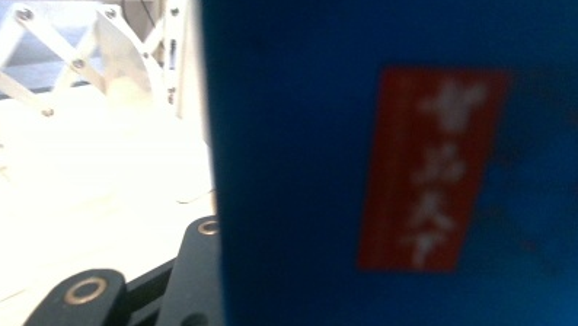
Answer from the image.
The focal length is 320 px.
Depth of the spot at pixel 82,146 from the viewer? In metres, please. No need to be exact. 0.36 m
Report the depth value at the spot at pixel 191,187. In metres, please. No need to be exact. 0.36 m
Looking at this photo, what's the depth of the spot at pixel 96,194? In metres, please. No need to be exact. 0.32 m
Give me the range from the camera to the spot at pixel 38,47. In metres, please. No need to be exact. 1.52 m
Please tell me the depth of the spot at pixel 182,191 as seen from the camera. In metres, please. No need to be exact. 0.35 m
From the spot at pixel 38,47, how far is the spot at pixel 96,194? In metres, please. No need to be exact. 1.69 m
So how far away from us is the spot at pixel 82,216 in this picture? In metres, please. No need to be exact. 0.30 m
